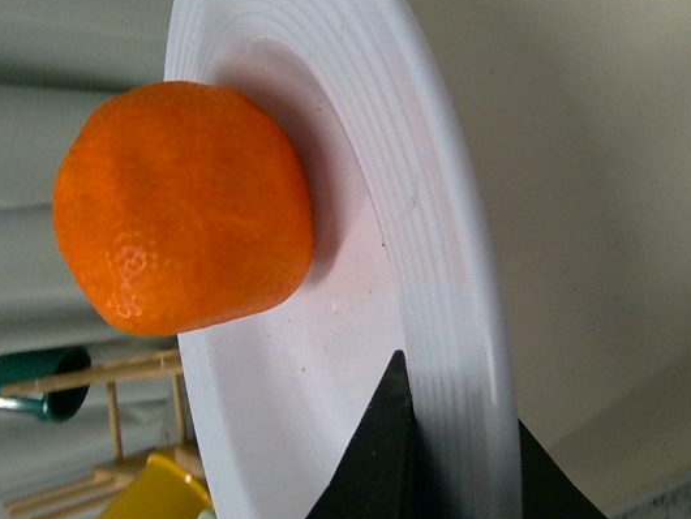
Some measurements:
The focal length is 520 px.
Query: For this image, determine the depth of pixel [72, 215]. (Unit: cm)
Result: 12.4cm
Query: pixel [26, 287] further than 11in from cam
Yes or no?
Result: yes
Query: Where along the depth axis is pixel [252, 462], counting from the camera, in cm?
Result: 20.0cm
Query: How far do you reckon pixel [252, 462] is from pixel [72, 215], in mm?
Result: 119mm
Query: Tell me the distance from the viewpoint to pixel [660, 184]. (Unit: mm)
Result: 95mm
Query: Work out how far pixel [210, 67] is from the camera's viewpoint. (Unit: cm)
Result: 16.8cm
